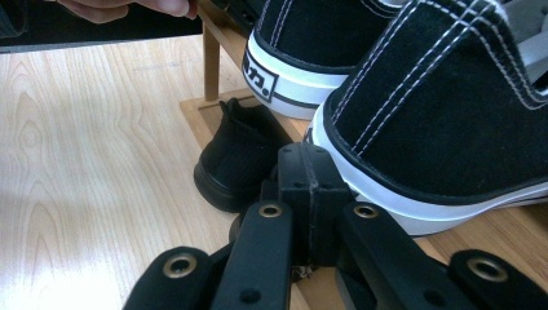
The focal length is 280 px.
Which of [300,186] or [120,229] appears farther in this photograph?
[120,229]

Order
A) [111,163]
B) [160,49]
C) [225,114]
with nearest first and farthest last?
1. [225,114]
2. [111,163]
3. [160,49]

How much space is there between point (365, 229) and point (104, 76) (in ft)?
1.52

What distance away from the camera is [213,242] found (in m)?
0.30

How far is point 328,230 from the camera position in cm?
8.3

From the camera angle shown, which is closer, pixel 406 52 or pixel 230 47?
pixel 406 52

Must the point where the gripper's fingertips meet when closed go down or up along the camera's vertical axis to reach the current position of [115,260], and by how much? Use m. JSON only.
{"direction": "down", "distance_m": 0.093}

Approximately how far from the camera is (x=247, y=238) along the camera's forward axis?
0.07 meters

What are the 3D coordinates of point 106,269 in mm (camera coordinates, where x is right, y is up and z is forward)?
(-157, -108, 264)

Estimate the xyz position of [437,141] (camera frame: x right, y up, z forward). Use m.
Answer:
(0.064, 0.005, 0.108)

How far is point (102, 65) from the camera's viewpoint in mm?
432

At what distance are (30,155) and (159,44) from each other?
0.892 feet

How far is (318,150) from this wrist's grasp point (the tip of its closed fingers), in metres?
0.01

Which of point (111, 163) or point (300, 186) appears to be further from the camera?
point (111, 163)

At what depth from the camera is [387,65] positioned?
0.11 metres

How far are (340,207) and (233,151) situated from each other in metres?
0.19

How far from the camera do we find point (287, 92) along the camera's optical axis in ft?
0.47

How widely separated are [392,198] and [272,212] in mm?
68

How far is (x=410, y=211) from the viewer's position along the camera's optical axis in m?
0.12

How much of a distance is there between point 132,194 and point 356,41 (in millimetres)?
284

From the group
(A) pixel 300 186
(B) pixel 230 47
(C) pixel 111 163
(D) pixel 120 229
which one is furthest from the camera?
(C) pixel 111 163

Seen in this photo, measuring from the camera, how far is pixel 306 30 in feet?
0.43

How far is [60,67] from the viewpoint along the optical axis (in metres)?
0.41

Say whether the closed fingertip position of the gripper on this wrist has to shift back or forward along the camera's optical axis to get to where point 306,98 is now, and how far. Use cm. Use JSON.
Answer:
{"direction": "forward", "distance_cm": 3.4}

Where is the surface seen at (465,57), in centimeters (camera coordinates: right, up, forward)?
(6.4, 3.3, 9.3)

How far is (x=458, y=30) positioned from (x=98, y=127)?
0.39m

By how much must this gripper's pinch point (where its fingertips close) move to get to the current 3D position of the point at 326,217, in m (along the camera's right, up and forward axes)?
(0.007, -0.010, -0.030)
